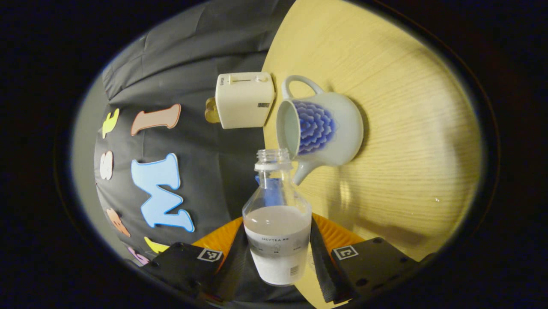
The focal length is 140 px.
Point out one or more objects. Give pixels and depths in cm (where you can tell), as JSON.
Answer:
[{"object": "water bottle", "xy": [277, 223]}, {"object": "teapot", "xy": [323, 128], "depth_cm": 9.9}, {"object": "white toaster", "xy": [243, 100], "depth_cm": 34.5}, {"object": "bench", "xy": [406, 128]}]

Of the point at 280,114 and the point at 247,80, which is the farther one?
the point at 247,80

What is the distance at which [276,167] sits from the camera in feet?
0.344

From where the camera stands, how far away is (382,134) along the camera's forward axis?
3.60 inches

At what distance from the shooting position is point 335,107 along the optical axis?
4.04 inches

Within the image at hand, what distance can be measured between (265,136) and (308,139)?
48.4 centimetres

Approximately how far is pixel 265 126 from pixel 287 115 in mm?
432

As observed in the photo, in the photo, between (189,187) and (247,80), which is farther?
(189,187)

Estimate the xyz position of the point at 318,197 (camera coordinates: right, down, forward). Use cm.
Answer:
(7.4, 7.7, 21.0)

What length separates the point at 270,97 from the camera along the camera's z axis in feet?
1.162

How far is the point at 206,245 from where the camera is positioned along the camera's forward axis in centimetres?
7.2

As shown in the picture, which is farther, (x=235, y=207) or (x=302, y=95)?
(x=235, y=207)

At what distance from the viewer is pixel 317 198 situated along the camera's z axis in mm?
214

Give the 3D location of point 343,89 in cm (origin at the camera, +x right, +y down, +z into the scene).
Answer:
(7.9, -8.7, 12.4)

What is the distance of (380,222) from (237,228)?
0.462ft

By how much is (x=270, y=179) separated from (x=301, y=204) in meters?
0.035

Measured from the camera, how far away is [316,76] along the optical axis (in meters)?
0.166

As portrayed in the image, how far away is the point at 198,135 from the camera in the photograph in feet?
1.753
